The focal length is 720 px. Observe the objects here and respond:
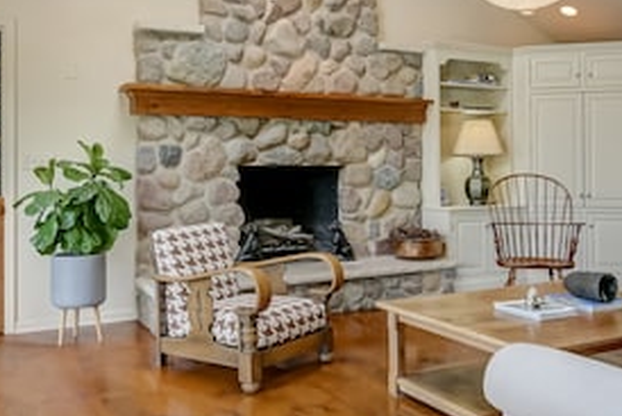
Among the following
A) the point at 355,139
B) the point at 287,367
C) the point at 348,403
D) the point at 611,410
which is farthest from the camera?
the point at 355,139

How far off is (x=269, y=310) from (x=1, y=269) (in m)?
2.20

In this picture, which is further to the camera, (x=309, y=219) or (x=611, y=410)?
(x=309, y=219)

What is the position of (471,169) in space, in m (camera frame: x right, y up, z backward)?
(1.51, 0.37, -6.66)

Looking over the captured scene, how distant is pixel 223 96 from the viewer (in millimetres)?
5374

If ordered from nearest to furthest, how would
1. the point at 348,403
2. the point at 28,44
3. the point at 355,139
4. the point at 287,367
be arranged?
1. the point at 348,403
2. the point at 287,367
3. the point at 28,44
4. the point at 355,139

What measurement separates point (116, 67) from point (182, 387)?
2525mm

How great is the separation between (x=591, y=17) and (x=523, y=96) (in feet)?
3.13

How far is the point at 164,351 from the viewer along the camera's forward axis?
409cm

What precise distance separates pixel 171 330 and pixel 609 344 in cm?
234

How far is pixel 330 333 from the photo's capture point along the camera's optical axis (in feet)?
13.9

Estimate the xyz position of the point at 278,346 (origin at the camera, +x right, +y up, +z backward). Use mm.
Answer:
(-169, -724, -3846)

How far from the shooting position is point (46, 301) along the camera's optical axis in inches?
200

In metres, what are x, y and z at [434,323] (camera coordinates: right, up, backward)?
(0.56, -0.51, -3.23)

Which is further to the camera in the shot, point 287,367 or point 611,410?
point 287,367

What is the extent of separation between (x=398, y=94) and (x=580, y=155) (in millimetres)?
1708

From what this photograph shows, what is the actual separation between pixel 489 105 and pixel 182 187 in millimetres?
3053

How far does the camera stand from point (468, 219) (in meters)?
6.22

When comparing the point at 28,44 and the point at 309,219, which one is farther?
the point at 309,219

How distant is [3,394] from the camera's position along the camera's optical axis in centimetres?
370

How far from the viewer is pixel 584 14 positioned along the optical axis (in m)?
6.35

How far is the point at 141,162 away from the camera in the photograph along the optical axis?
5.24m

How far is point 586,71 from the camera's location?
20.4ft
